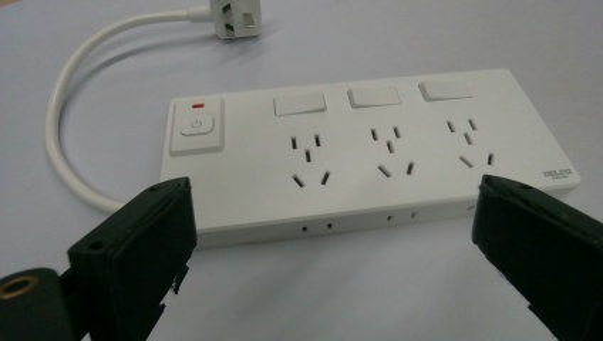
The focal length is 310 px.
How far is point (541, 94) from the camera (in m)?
0.219
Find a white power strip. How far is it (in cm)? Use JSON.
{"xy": [370, 152], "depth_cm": 16.4}
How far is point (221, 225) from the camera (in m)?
0.144
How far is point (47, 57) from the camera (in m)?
0.241
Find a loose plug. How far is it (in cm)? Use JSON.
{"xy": [231, 17], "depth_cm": 23.0}
